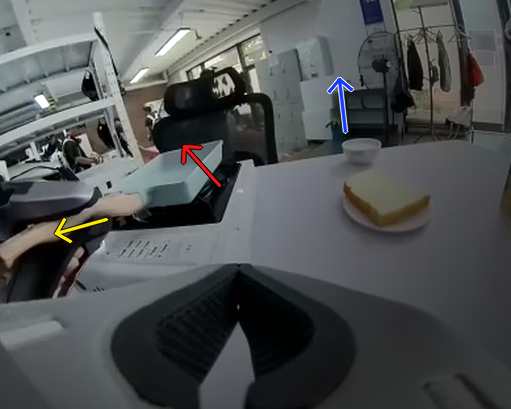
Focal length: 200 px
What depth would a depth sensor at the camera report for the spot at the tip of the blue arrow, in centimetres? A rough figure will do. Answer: 271cm
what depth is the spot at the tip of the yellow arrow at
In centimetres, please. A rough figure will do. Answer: 12cm
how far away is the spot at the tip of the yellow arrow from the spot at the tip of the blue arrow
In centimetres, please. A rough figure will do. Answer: 363cm
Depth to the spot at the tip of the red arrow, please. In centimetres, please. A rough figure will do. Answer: 76cm
